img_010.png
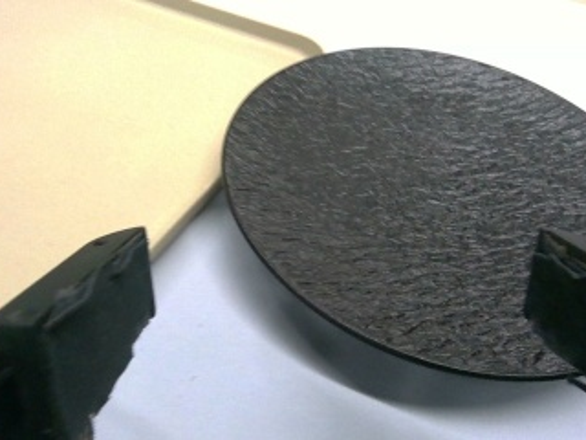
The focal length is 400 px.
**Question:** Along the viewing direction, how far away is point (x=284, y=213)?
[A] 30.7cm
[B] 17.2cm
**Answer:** B

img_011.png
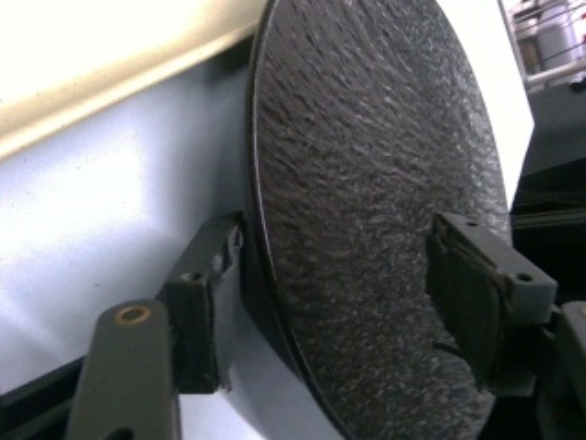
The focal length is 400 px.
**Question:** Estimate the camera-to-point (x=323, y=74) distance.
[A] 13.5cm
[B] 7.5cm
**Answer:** A

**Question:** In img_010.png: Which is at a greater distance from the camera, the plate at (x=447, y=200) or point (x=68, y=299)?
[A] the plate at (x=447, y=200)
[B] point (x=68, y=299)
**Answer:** A

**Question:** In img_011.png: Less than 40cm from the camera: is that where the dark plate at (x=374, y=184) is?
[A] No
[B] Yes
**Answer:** B

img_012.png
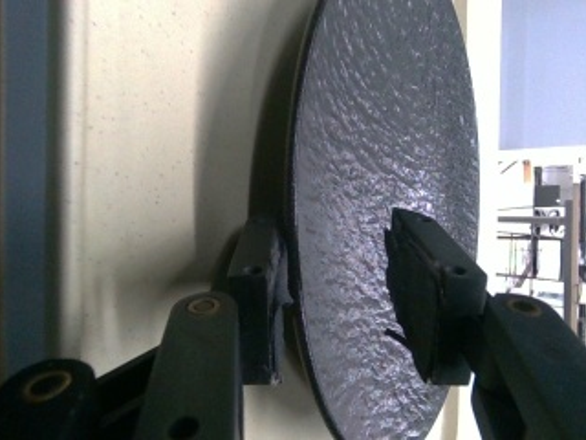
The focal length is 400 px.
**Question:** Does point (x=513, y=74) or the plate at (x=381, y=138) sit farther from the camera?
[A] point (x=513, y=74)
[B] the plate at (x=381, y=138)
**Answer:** A

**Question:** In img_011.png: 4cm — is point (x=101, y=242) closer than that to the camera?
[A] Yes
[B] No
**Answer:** B

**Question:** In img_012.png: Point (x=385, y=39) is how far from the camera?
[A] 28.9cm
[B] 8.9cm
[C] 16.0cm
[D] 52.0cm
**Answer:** C

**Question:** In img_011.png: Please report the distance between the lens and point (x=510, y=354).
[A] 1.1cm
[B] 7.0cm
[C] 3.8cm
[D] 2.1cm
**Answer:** B

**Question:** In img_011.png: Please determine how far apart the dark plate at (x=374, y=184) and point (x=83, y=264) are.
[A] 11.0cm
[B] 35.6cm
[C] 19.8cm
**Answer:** A

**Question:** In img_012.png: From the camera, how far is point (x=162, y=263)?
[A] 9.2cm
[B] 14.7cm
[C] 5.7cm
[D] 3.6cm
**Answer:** A

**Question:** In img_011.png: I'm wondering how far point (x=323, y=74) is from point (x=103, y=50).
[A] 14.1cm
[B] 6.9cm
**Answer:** B

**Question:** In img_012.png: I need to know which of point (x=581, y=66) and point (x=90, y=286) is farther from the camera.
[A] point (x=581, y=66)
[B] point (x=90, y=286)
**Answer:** A

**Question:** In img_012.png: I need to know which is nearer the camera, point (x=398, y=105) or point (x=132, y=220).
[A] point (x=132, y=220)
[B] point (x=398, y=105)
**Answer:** A

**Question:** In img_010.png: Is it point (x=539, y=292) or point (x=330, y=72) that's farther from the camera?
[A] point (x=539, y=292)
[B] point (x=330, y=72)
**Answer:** B

